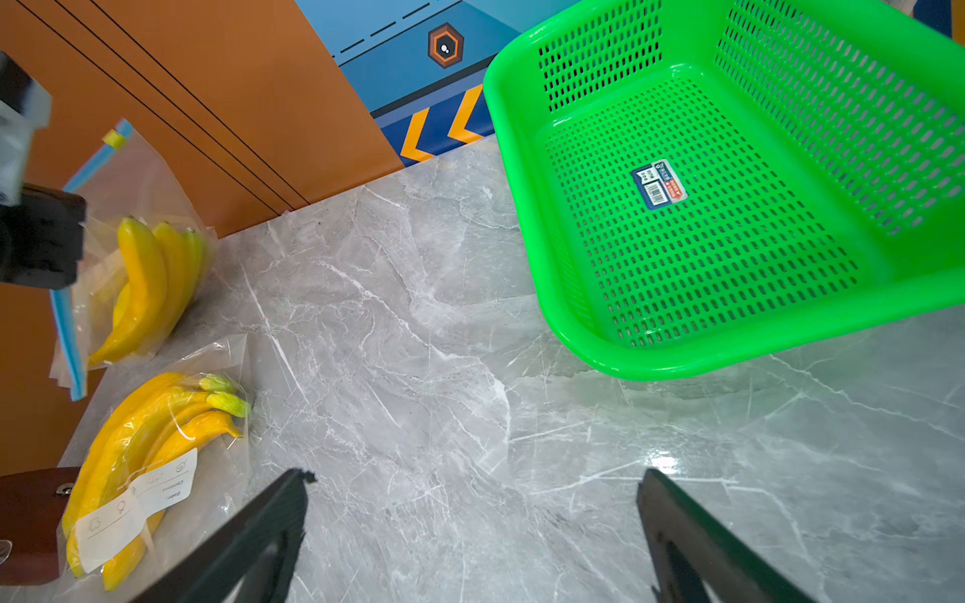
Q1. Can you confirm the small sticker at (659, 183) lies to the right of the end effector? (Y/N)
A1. Y

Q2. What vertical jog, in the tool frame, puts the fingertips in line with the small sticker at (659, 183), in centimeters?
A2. 3.0 cm up

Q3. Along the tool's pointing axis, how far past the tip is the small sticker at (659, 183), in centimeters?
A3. approx. 28.5 cm

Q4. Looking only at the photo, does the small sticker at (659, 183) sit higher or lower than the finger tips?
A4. higher

